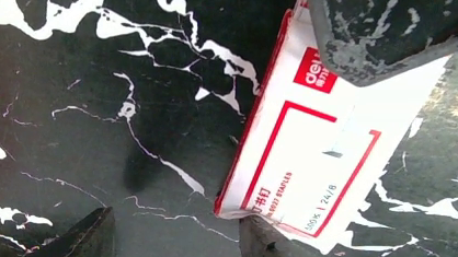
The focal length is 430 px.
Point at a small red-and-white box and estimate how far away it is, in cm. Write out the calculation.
Pixel: (311, 158)
Endpoints: (256, 103), (387, 162)
Span in pixels = sqrt((387 - 256)**2 + (162 - 103)**2) = 144 px
Real span ~ 3.9 cm
Depth = focal length * real span / span in pixels = 430 * 3.9 / 144 = 11.6 cm
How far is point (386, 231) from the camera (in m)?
0.141
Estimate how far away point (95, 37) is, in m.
0.129
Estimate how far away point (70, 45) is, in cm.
13.2
